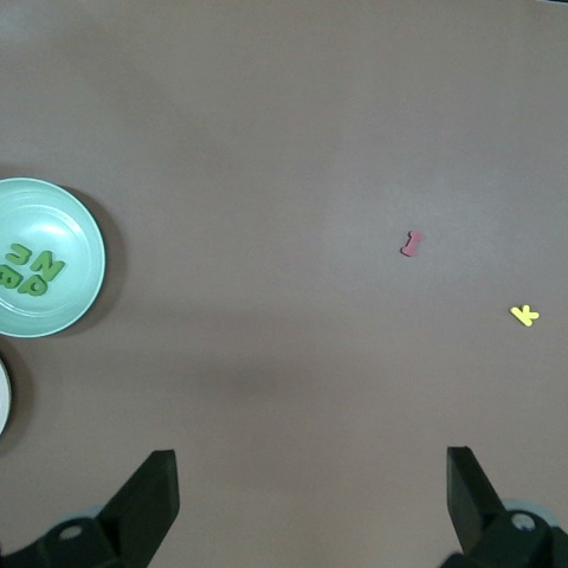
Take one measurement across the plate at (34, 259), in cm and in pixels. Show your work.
True size ≈ 19.8 cm
Edges: (33, 179), (33, 336)
Apparent size = 336 − 179 = 157 px
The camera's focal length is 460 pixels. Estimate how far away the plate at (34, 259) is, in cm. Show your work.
Depth = focal length × true size ÷ apparent size = 460 × 19.8 ÷ 157 = 58.0 cm
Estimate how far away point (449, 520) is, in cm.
62.2
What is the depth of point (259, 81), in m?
0.586
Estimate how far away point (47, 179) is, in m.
0.586
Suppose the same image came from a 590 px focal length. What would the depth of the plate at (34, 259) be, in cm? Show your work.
Depth = focal length × true size ÷ apparent size = 590 × 19.8 ÷ 157 = 74.4 cm
